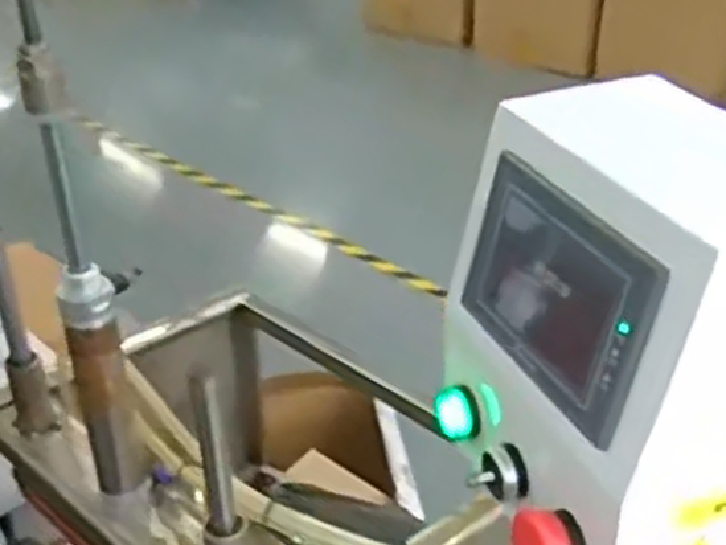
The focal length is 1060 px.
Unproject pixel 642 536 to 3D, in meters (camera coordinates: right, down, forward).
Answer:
(0.120, 0.114, 0.453)

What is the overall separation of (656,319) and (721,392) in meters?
0.044

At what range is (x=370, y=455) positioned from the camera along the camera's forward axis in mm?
1923

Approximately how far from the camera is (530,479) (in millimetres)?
529

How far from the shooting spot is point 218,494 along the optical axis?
61.8cm

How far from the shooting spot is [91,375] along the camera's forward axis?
2.210 feet

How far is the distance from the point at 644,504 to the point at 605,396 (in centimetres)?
4.9

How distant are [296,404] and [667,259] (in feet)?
4.924

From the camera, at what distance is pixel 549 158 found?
488 mm

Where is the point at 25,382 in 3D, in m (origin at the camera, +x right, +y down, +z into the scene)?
(-0.253, 0.083, 0.794)

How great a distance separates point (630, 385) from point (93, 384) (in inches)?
14.55

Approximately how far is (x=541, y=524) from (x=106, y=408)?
0.327 m

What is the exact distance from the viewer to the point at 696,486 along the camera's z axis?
452 millimetres

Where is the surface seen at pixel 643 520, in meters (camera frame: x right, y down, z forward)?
(0.120, 0.106, 0.450)

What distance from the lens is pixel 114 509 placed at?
727 millimetres

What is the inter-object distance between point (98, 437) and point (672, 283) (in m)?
0.424

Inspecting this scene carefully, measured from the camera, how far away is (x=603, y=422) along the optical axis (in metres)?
0.448

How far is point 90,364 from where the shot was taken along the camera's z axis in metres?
0.670
